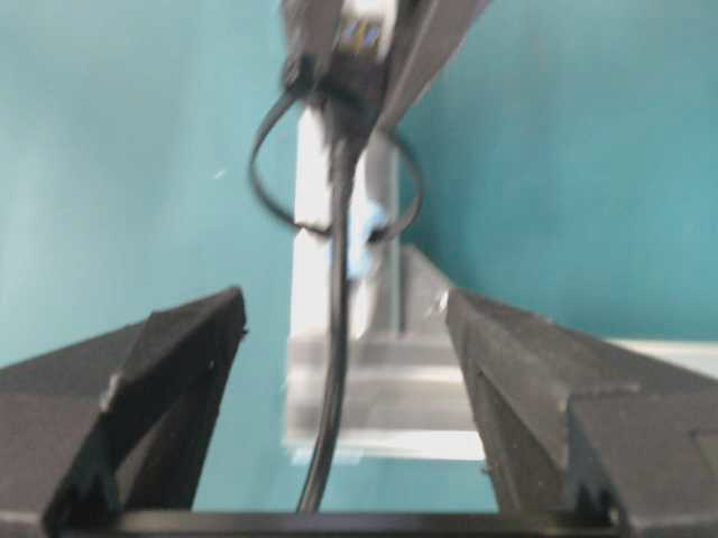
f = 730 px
distance from camera to the spot at pixel (419, 474)? Roughly is fine.
Answer:
Estimated at 0.22 m.
In terms of distance from the camera, does the spot at pixel (393, 518) exceed the spot at pixel (633, 324)? Write 1 for yes and 0 for no.
Answer:
0
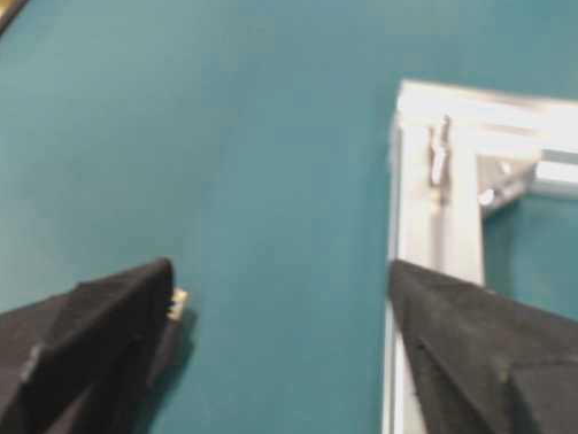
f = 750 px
distance from camera to the spot at pixel (108, 64)? Roughly is fine.
Answer:
Estimated at 0.36 m.
In terms of distance from the camera, does the spot at pixel (112, 10) exceed the spot at pixel (323, 156)? Write 1 for yes and 0 for no.
Answer:
1
